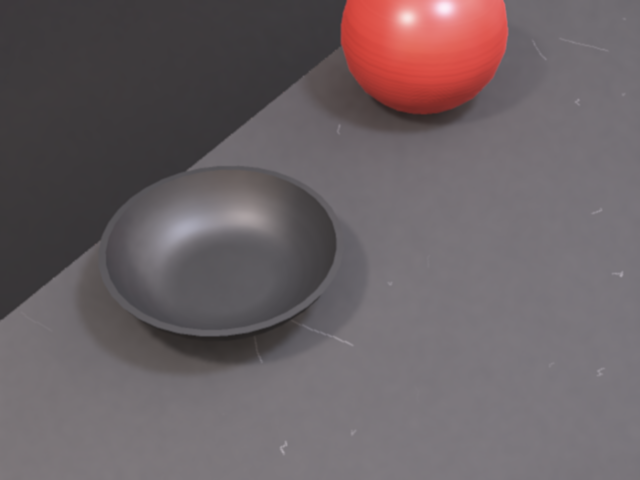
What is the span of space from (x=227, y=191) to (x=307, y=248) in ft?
0.159

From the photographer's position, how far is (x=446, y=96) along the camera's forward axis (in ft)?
1.553

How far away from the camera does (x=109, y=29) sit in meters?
0.601

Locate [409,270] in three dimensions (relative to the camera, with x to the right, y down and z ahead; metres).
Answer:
(0.039, 0.013, 0.424)

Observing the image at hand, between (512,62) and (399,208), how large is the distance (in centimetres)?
14.2

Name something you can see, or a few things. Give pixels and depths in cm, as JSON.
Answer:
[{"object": "bowl", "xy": [221, 252], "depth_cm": 42.7}]

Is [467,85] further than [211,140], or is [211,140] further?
[211,140]

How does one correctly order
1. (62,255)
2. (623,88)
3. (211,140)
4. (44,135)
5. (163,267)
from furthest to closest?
(211,140), (62,255), (44,135), (623,88), (163,267)

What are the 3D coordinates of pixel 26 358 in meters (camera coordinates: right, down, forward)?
(-0.119, 0.048, 0.389)

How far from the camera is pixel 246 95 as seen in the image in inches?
29.96

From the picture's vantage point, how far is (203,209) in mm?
437

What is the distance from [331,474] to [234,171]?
15.1 cm

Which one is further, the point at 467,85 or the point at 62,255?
the point at 62,255

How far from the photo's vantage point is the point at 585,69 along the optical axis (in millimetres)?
537

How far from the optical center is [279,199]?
0.434 meters

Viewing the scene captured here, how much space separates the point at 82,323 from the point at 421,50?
0.200 m

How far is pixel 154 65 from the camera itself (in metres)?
0.651

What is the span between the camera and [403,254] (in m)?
0.431
